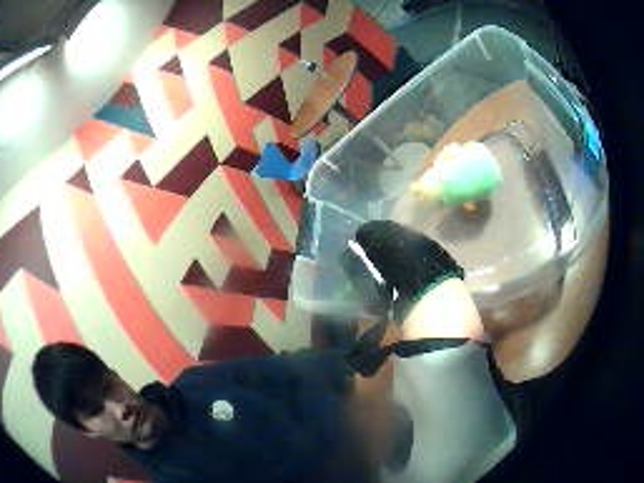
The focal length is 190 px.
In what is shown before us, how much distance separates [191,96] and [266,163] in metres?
1.075

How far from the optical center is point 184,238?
1155 mm

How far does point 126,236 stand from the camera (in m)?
0.840

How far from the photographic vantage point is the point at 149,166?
107.3 cm

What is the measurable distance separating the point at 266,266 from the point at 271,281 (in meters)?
0.134

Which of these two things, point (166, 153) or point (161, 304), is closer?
point (161, 304)

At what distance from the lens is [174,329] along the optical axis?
867mm

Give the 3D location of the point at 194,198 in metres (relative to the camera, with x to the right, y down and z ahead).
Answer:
(-1.020, -0.322, 1.317)

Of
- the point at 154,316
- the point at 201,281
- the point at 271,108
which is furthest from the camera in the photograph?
the point at 271,108

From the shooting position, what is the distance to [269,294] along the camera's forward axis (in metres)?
1.503

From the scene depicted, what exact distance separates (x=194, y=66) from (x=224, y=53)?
0.339 m

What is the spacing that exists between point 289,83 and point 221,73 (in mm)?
755

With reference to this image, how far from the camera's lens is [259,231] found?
1707 mm

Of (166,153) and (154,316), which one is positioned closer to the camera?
(154,316)

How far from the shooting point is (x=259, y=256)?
159.5 cm

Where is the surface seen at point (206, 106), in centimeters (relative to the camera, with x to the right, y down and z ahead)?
(-108.2, -131.3, 136.9)

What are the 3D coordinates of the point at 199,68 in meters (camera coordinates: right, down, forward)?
(-1.117, -1.665, 1.143)

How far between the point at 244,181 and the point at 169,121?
0.971m

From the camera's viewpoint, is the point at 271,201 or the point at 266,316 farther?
the point at 271,201

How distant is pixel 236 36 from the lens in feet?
3.692

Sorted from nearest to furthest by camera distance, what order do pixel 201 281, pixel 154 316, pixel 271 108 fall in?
pixel 154 316 < pixel 201 281 < pixel 271 108

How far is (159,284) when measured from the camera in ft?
2.978

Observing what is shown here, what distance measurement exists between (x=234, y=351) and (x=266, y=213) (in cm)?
125.7
